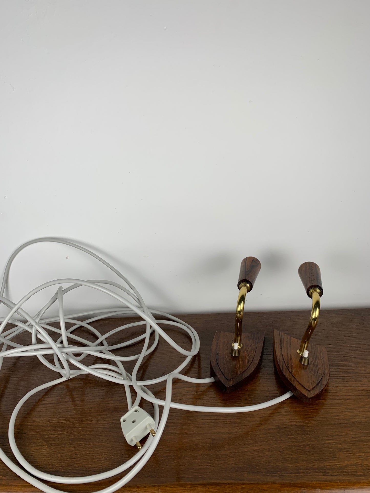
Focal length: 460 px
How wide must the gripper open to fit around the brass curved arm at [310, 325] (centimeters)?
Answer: About 0.8 cm
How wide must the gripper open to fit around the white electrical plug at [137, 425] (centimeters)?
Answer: About 3.8 cm
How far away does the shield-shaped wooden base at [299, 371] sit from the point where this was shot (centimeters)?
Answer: About 56.4 cm
